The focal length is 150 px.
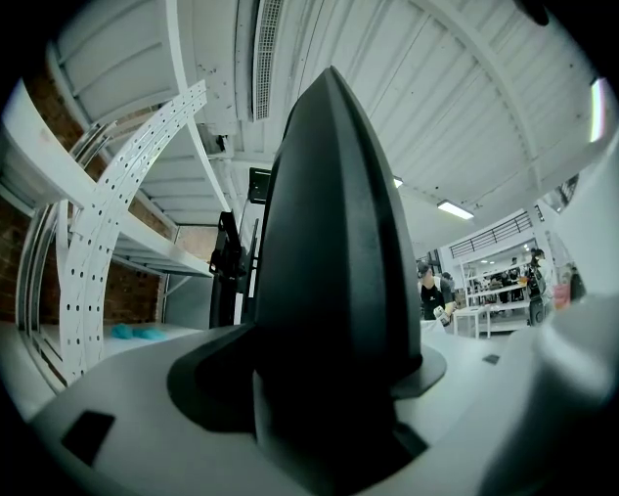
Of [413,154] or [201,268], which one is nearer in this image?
[201,268]

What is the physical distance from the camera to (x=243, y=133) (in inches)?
49.98

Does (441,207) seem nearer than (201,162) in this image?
No

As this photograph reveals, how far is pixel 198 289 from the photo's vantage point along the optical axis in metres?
0.959

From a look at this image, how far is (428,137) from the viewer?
118.8 cm

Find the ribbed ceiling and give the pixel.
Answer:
[465,114]

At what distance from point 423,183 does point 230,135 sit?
8.663ft

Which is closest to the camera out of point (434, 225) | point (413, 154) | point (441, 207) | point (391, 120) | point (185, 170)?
point (185, 170)

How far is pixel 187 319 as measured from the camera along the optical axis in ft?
2.860

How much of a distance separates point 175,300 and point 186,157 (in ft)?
3.403

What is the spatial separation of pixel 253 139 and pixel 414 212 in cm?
311.7

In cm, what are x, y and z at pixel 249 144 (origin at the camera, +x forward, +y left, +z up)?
(140.8, 67.7, 118.2)

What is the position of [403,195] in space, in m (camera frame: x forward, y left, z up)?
(1.866, -1.363, 0.771)

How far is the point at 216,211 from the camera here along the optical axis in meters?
0.923

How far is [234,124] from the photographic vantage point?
2.962 feet

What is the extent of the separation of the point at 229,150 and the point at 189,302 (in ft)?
4.523

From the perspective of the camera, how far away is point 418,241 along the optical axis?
13.324ft

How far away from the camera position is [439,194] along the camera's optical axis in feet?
6.670
